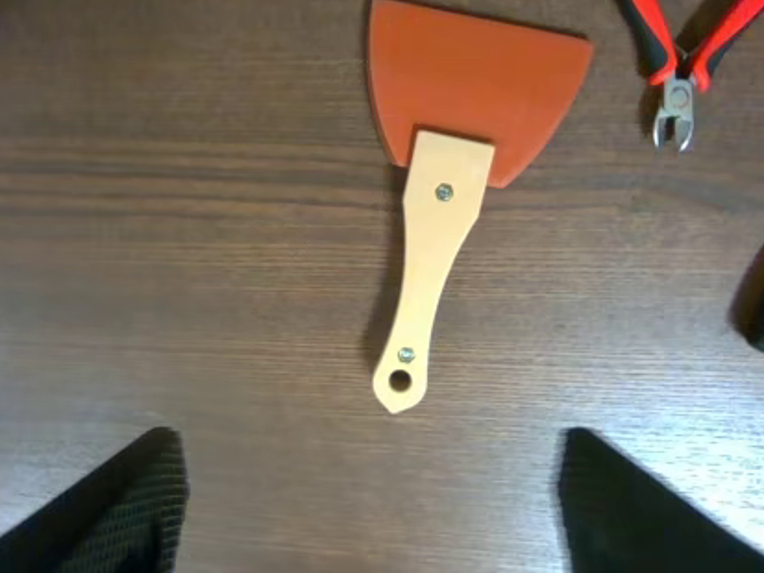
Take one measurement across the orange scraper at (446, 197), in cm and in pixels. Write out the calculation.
Actual size ≈ 17.9 cm
Endpoints: (404, 409), (483, 19)
Size in the image = sqrt((483 - 404)^2 + (409 - 19)^2) = 398 px
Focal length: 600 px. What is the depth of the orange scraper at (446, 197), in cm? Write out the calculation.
Distance = focal length * actual size / size in the image = 600 * 17.9 / 398 = 27.0 cm
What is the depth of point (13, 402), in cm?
31.8
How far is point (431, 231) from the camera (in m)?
0.266
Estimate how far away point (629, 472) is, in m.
0.076
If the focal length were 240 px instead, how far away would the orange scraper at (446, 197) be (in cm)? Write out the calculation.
Distance = focal length * actual size / size in the image = 240 * 17.9 / 398 = 10.8 cm
